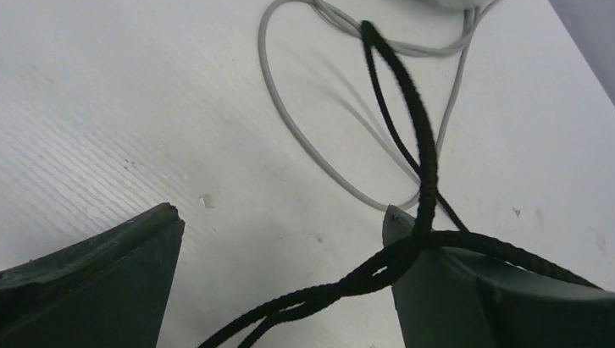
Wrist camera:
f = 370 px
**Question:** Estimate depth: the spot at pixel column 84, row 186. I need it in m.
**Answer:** 0.157

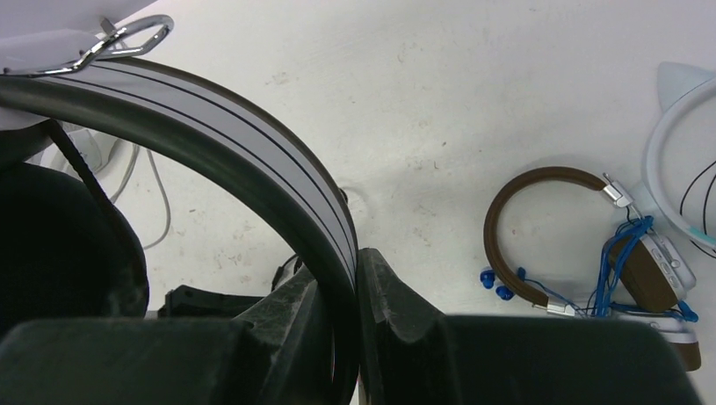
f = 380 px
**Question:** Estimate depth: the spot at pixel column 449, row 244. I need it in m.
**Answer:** 0.464

